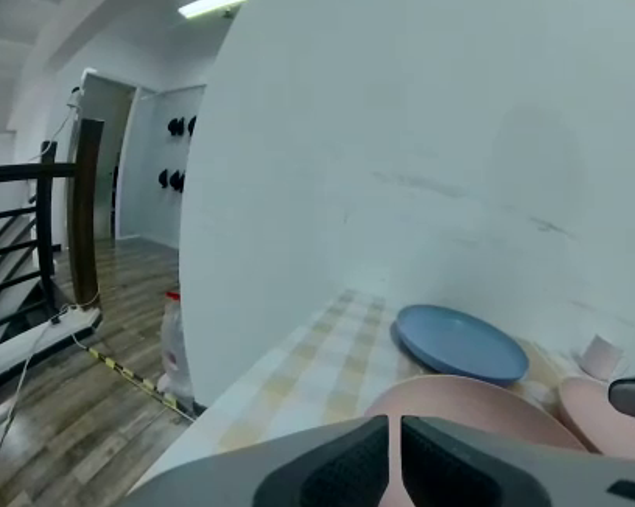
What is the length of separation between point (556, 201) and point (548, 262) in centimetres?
14.4

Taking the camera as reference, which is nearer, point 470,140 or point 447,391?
point 447,391

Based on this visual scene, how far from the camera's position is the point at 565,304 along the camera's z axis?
0.343 meters

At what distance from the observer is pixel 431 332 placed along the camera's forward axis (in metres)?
0.372

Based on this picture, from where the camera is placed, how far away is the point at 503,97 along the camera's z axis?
38.1 cm

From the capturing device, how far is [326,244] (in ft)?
1.867

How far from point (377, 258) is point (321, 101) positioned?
15.66 inches

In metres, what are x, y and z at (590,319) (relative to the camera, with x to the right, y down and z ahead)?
(0.666, 0.132, 0.309)

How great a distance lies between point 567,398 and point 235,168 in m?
0.862

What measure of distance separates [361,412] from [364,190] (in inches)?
17.67

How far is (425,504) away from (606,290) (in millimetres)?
700

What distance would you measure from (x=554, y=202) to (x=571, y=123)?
20.7cm

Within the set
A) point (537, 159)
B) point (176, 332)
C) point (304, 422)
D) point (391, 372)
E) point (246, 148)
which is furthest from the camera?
point (176, 332)

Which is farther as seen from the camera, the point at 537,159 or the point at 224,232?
the point at 224,232

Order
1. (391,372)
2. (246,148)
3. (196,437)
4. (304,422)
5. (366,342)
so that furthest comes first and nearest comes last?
(246,148) → (366,342) → (391,372) → (304,422) → (196,437)

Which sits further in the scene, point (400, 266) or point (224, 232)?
point (224, 232)

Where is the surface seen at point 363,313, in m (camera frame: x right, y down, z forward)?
(0.085, 0.114, 0.433)

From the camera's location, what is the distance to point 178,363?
932 mm

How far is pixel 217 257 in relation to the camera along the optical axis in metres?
0.703

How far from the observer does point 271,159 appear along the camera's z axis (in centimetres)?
60.5

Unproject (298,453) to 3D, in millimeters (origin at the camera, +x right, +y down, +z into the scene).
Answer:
(-12, 70, 67)

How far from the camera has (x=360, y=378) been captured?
0.817 feet

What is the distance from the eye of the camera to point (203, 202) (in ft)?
2.311
